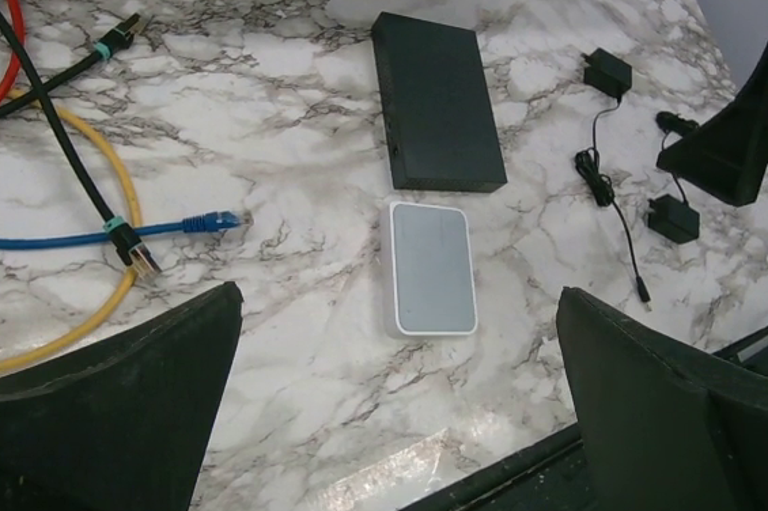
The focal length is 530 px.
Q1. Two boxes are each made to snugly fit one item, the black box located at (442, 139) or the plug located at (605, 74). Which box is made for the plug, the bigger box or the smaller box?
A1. The smaller box

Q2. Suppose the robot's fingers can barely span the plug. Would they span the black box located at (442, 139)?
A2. No

